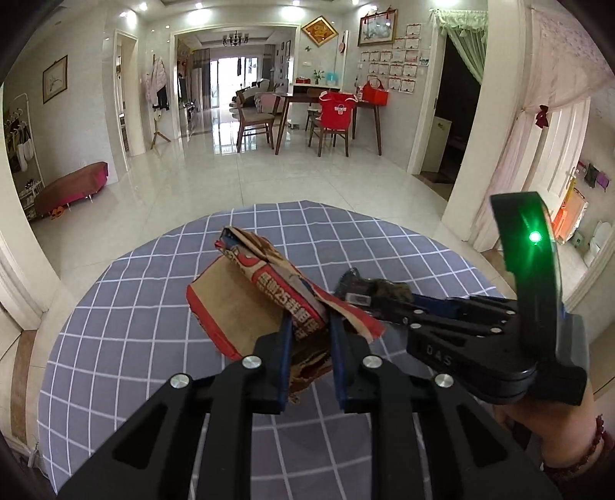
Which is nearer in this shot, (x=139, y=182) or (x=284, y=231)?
(x=284, y=231)

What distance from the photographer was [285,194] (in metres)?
1.877

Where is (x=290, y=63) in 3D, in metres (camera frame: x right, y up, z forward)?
(-0.339, 3.522, 3.217)

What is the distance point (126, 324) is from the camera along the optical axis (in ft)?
0.561

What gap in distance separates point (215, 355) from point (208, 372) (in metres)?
0.016

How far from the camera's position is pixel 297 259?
257mm

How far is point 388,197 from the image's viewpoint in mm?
2002

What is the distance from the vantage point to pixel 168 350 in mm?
162

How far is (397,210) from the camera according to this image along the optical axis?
72.19 inches

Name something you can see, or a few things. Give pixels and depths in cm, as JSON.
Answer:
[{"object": "bag", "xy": [265, 292], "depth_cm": 11.4}]

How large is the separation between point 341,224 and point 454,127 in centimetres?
311.1

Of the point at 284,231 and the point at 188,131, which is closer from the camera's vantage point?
the point at 284,231

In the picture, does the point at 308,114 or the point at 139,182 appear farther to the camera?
the point at 308,114

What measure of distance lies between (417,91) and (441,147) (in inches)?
31.36

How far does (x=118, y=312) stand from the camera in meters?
0.179

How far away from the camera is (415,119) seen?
2.186 metres

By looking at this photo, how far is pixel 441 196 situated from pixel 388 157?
3.365ft

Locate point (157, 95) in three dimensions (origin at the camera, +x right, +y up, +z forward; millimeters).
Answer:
(-2428, 2586, 2519)
